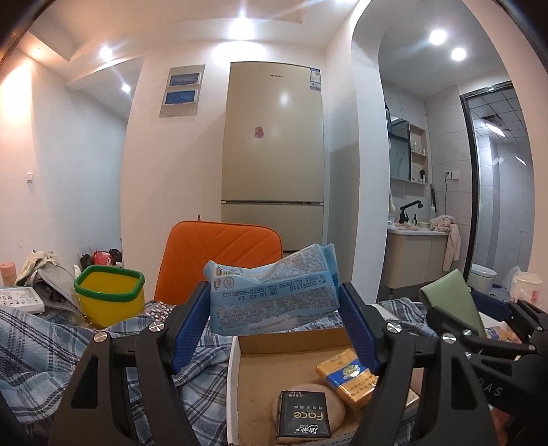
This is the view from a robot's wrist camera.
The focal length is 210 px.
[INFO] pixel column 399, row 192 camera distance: 5.5ft
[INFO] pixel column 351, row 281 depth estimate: 4.1ft
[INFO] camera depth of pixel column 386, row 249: 4.5ft
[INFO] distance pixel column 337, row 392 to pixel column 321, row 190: 3.2ft
